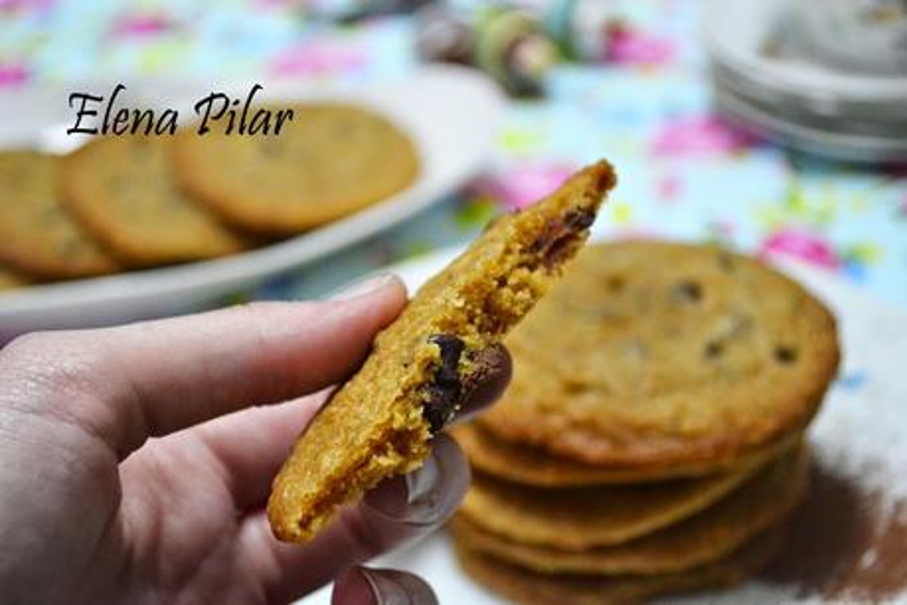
camera depth of the chocolate chip seen at <443, 382> ... 240 mm
the chocolate chip seen at <443, 382> maximum length ... 14 mm
